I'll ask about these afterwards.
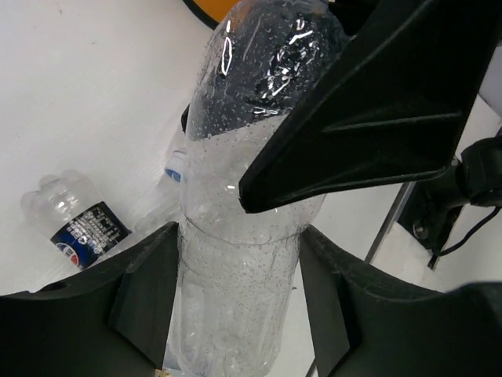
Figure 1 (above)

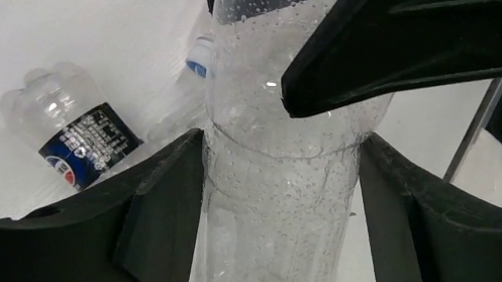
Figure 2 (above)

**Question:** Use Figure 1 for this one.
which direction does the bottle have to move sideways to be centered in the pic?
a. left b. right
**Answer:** b

